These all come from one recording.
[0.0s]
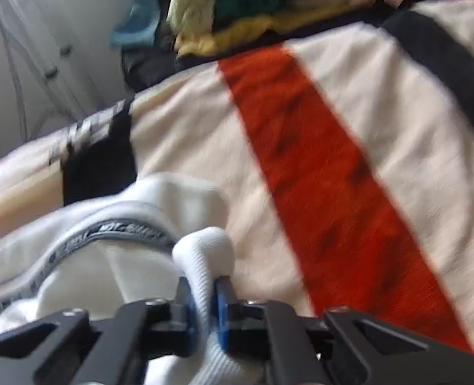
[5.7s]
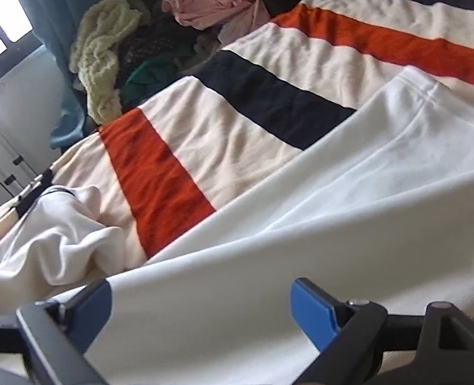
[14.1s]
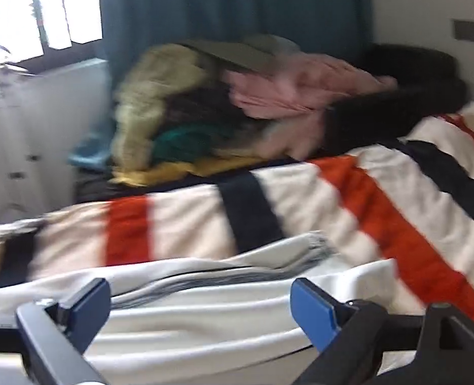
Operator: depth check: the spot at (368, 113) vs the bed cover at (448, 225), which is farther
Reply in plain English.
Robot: Farther: the spot at (368, 113)
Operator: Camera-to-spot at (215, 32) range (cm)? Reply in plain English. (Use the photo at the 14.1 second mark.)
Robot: 168.3 cm, roughly.
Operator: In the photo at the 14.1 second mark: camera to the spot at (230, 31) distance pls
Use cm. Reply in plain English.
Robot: Roughly 171.6 cm from the viewpoint.
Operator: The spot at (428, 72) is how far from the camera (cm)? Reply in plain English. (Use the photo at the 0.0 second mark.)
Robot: Depth: 36.0 cm.
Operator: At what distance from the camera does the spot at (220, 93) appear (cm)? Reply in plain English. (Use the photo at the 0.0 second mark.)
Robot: 42.7 cm or so.
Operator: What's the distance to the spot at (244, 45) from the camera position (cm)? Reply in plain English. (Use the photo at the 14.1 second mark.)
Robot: Around 156.3 cm.
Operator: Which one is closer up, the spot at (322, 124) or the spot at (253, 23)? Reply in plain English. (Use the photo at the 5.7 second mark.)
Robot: The spot at (322, 124).
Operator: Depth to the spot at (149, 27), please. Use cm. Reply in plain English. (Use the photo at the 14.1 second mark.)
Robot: 156.8 cm.
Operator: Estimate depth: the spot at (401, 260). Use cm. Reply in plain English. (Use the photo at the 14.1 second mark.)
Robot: That's 48.3 cm.
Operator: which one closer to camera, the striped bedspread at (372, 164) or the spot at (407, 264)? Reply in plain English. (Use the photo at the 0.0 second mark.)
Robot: It looks like the spot at (407, 264) is nearer.
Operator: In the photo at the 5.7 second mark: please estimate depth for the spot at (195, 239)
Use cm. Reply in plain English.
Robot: 36.3 cm from the camera.
